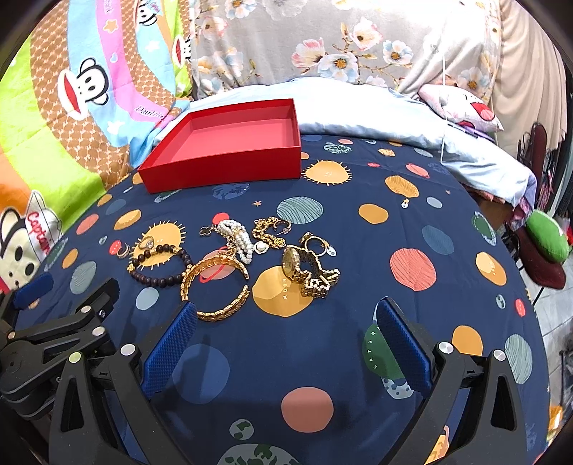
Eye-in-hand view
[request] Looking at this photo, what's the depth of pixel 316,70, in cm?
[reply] 92.6 centimetres
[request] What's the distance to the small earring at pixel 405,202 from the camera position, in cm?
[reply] 24.5 centimetres
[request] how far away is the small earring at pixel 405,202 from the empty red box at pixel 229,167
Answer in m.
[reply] 0.228 metres
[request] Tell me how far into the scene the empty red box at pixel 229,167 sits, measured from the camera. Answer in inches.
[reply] 10.7 inches
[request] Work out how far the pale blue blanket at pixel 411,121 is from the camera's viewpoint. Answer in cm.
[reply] 51.5 centimetres
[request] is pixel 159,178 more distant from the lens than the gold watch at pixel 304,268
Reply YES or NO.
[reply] YES
